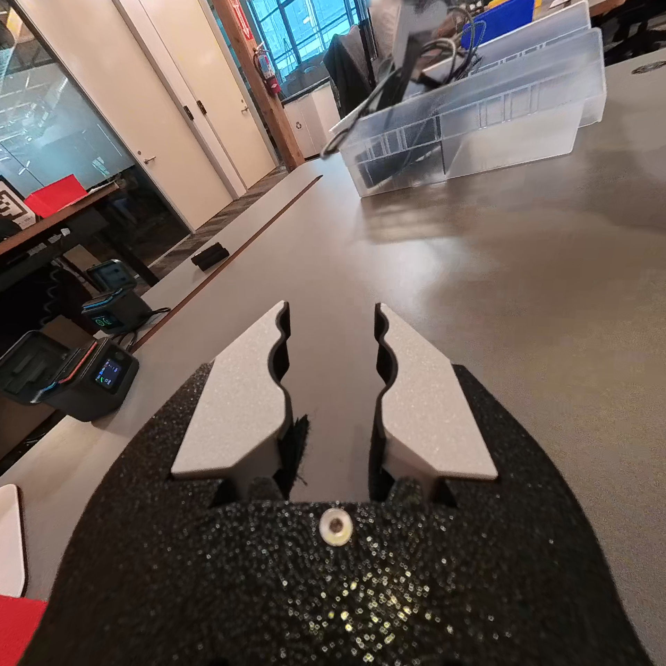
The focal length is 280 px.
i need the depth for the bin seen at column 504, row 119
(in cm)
About 30.5 centimetres from the camera.
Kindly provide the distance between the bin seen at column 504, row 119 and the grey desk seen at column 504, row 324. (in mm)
Around 264 millimetres, point to point.
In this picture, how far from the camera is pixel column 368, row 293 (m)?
The depth is 0.272 metres.
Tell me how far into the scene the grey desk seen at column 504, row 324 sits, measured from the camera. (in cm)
Roughly 19.1 centimetres from the viewpoint.
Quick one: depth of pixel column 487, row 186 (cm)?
Roughly 32.9 centimetres from the viewpoint.
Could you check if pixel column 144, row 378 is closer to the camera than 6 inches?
No
